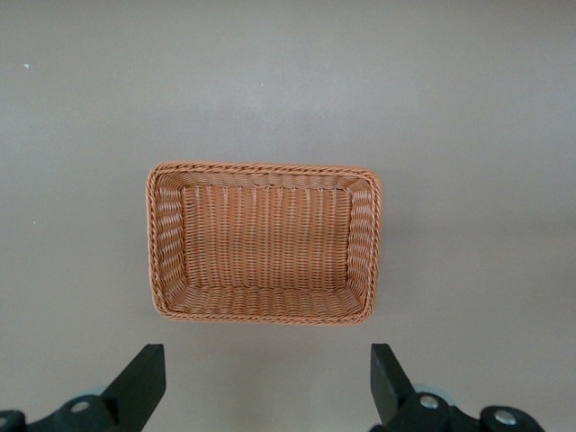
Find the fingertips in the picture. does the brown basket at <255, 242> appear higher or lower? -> Higher
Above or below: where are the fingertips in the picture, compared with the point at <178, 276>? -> Below
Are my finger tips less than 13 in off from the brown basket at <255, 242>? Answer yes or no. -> No
